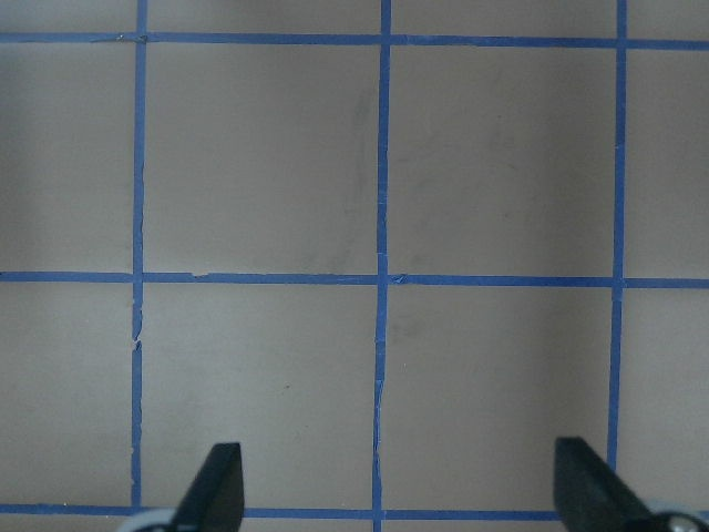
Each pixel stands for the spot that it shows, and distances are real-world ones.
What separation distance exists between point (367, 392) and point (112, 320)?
26.5cm

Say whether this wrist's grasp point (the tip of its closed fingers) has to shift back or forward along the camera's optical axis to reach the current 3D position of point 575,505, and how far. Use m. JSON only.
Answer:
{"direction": "back", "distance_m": 0.029}

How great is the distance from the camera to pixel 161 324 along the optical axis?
0.514m

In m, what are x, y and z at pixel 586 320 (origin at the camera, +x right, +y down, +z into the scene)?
(0.232, 0.053, 0.516)

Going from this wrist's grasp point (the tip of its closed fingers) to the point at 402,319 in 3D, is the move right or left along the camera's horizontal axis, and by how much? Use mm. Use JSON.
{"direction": "right", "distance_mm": 35}

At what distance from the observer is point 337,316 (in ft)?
1.690

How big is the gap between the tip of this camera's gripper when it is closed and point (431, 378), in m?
0.367

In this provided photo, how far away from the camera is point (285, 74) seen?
508 millimetres

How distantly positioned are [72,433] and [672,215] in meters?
0.641

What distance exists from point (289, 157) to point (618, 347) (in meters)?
0.381

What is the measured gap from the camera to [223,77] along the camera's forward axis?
0.507 m

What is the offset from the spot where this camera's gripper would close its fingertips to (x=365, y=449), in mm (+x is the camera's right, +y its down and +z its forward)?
(-3, 126, 358)

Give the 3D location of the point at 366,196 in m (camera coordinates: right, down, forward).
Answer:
(0.010, -0.071, 0.512)

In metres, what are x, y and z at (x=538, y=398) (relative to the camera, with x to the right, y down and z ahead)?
(0.184, 0.132, 0.518)

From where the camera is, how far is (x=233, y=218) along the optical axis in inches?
20.13

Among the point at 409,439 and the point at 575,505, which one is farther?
the point at 409,439

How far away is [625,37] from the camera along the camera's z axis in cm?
50.8

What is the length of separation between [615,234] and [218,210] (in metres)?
0.396

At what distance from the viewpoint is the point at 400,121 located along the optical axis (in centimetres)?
51.0

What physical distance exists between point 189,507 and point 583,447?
0.099 meters

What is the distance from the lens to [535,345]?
51.7 cm

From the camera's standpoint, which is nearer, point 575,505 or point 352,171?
point 575,505

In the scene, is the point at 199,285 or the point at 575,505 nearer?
the point at 575,505

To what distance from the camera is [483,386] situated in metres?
0.518

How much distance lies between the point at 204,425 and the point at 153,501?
0.094 metres
